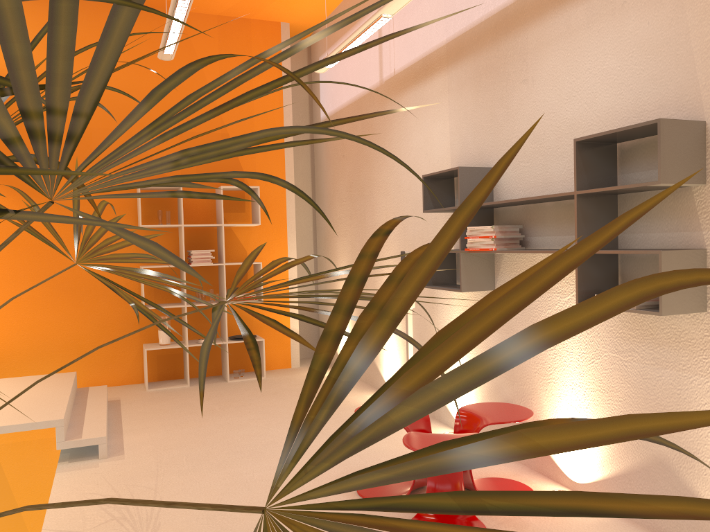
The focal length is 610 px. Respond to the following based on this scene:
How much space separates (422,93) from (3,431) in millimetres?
3729

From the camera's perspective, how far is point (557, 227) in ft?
11.1

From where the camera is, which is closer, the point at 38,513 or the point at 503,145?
the point at 503,145

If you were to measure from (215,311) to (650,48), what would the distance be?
7.50 ft

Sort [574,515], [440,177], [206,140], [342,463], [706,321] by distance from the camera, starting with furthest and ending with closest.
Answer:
[206,140] > [440,177] > [342,463] > [706,321] > [574,515]

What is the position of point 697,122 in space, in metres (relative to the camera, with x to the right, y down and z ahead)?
(1.40, -0.59, 2.51)

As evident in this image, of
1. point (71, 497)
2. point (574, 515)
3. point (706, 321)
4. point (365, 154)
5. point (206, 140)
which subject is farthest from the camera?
point (206, 140)

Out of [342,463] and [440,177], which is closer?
[342,463]

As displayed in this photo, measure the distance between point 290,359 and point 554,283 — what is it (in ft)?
20.9

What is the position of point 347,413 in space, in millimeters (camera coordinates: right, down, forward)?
(-59, 1201, 5014)

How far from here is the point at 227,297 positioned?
1.46m

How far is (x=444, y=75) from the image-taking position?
4.45 metres

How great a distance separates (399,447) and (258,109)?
4.14 metres

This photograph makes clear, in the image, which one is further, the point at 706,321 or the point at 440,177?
the point at 440,177

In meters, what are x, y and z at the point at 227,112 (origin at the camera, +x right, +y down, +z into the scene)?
(-1.36, -1.65, 6.60)

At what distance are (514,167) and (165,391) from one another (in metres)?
4.03

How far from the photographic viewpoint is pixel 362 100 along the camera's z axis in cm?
587

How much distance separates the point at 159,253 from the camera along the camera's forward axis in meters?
1.17

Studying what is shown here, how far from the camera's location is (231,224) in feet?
20.5

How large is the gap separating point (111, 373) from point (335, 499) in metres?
3.74

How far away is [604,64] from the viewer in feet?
9.92

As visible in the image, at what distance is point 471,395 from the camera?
428 cm

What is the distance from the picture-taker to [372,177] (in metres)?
5.71
